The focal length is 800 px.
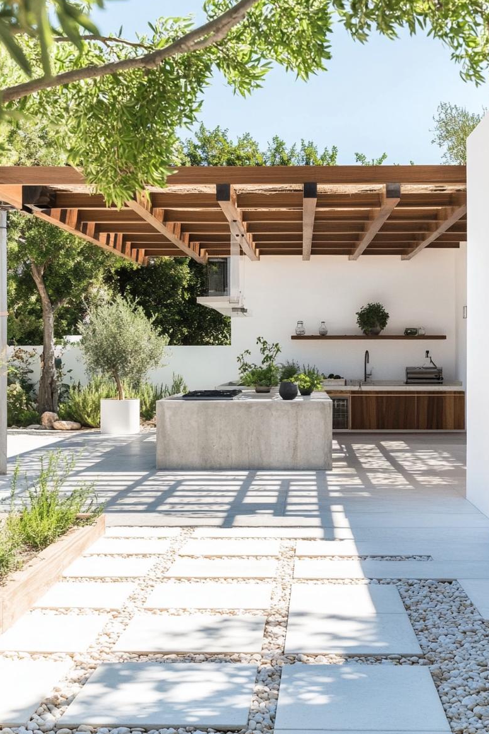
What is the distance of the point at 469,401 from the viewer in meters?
6.84

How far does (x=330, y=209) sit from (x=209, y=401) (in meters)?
2.56

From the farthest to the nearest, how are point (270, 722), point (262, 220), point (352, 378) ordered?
point (352, 378), point (262, 220), point (270, 722)

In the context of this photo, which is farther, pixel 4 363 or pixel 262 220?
pixel 262 220

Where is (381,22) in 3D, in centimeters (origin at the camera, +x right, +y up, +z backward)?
(41, 104, -238)

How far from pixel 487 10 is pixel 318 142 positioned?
133 ft

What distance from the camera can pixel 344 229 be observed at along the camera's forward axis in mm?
10591

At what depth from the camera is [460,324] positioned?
12.8 meters

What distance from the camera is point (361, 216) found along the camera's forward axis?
31.5 feet

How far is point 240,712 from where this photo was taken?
111 inches

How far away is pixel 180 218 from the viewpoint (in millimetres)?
9851

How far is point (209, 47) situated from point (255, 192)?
4736 millimetres

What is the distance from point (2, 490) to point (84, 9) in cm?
537

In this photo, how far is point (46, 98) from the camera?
370cm

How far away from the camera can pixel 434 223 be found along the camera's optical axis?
32.8 feet

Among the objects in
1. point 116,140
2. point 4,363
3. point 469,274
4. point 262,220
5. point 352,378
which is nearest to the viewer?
point 116,140

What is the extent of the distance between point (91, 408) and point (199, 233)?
4076 millimetres

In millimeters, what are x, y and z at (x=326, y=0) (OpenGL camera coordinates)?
(295, 1315, -2838)

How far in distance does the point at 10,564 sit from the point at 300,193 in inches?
212

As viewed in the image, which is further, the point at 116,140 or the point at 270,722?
the point at 116,140

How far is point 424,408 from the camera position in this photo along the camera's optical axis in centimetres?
1235

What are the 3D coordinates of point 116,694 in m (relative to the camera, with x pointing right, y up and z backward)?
(-0.47, -1.21, -2.98)

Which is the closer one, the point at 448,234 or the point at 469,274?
the point at 469,274
